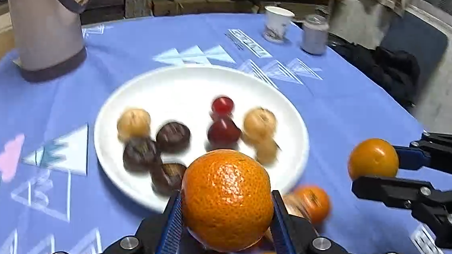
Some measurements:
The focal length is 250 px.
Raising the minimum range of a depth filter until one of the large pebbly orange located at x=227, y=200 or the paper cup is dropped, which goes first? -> The large pebbly orange
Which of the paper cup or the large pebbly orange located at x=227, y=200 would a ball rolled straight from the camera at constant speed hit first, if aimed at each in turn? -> The large pebbly orange
